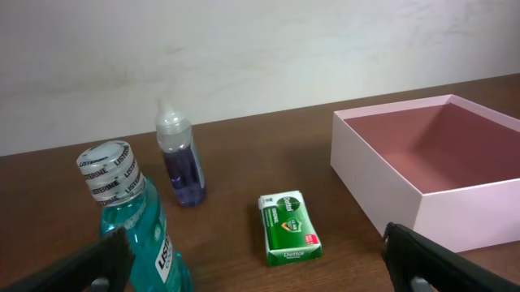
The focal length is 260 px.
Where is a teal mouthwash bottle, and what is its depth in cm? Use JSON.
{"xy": [123, 191], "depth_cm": 16.4}
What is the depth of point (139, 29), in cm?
51.5
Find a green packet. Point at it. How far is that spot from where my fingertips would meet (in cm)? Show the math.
Where the fingertips would meet: at (258, 239), depth ≈ 9.5 cm
Green packet: at (293, 243), depth ≈ 26.9 cm
Forward = object depth - fingertip depth = 26.9 - 9.5 = 17.4 cm
Right of the fingertips ≈ 3.5 cm
Down from the fingertips ≈ 6.6 cm
Distance = √(forward² + right² + down²) = √(17.4² + 3.5² + 6.6²) = 18.9 cm
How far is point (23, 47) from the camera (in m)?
0.494
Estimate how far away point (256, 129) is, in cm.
57.1
